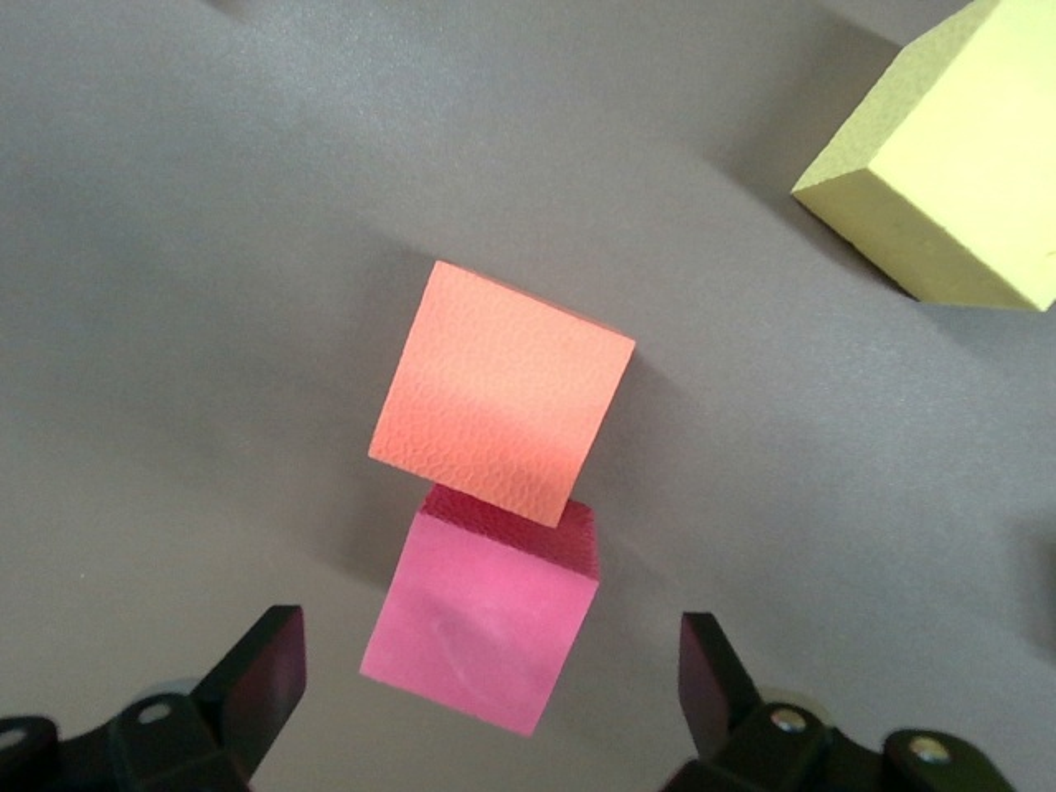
[request] depth from camera for the magenta block located at (492, 586)
Report lengths in inches. Reply in plain English.
[reply] Approximately 7.7 in.
[request] Quick one: is the orange block located at (504, 383) under 1.6 in wide? Return a boolean.
[reply] False
